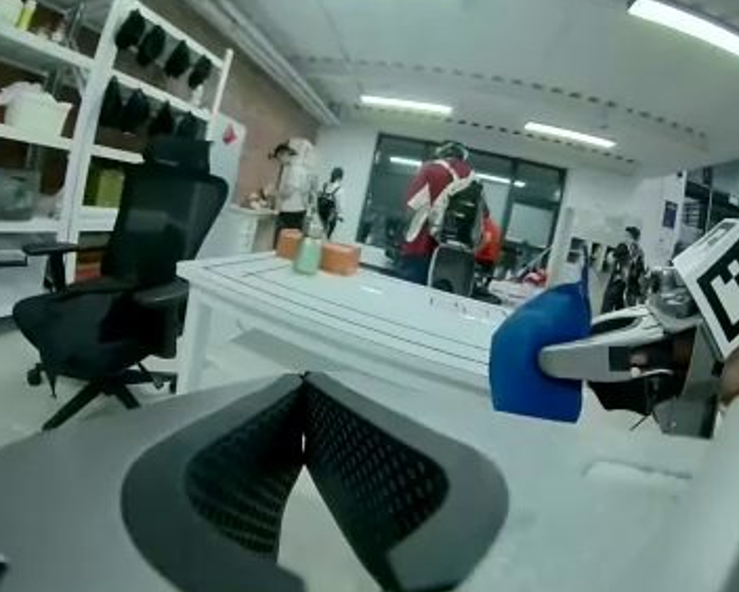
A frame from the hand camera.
From the viewpoint of this shot, is the cloth near (525,370) under 0.6 m away? (Y/N) Answer: Y.
Need depth of pixel (43,135) from the camera. Use metres. Digits only. Answer: 0.85
For pixel (93,108) and pixel (240,171), which is farther from the camera? Answer: pixel (240,171)
How far are the cloth near (525,370) and pixel (240,171) from each other? Use metres. Digits only. Answer: 3.95
How far off is pixel (521,13) from whoever took this picture? Use metres. Digits only. Answer: 1.93
What is the depth value of pixel (399,135)? Use metres. Digits only. Answer: 5.13
I need to know if pixel (584,196) is closer than 2 m to the camera. (Y/N) Answer: N.
